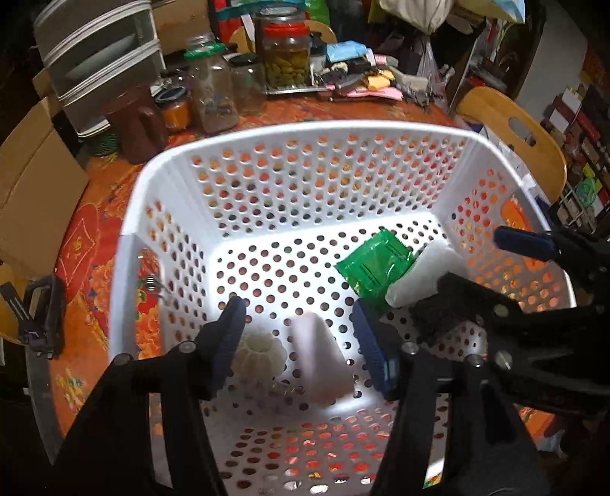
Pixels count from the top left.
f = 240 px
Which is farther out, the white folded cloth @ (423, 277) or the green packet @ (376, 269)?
the green packet

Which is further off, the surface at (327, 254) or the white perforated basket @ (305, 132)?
the surface at (327, 254)

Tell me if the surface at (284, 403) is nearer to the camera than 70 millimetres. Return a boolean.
false

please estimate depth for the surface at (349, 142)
166 millimetres

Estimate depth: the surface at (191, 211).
177 millimetres

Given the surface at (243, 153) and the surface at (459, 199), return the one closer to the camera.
the surface at (243, 153)

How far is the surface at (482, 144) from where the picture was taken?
161 millimetres

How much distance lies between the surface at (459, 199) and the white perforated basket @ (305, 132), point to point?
189 millimetres

